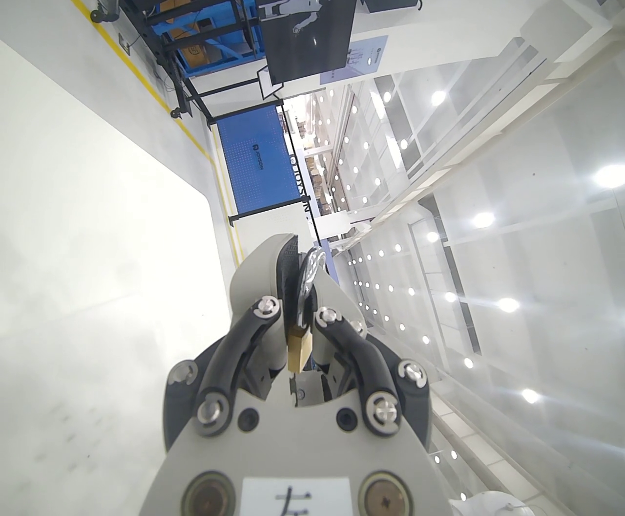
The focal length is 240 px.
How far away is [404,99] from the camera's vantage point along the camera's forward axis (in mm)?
6050

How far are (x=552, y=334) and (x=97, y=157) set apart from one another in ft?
21.981

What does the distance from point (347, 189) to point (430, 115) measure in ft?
10.733

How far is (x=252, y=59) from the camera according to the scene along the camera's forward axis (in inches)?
96.26

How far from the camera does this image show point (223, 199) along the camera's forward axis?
3.160 m

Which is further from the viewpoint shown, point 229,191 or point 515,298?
point 515,298

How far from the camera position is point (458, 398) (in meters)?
6.601

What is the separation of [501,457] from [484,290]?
13.385 feet

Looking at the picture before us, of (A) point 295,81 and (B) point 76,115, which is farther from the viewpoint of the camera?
(A) point 295,81

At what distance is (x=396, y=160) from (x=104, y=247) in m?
7.771

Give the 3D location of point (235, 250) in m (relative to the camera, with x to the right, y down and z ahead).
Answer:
(-0.914, -0.112, 3.162)

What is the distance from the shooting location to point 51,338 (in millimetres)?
191

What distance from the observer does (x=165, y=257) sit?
400mm

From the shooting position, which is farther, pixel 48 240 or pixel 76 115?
pixel 76 115

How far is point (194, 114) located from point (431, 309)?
7.765 meters

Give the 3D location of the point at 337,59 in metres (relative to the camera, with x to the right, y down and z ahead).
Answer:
(0.346, -2.022, 2.285)

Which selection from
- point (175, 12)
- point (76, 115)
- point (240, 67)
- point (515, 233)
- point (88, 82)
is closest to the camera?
point (76, 115)

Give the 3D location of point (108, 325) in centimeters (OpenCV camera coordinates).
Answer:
(-22.3, 7.7, 25.6)

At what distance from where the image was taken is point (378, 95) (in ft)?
22.026

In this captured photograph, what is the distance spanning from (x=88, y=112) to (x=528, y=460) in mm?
8590

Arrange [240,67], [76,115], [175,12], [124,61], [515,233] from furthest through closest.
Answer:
[515,233], [240,67], [175,12], [124,61], [76,115]

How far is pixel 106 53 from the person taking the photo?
4.282ft

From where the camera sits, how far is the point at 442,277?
6.719 meters
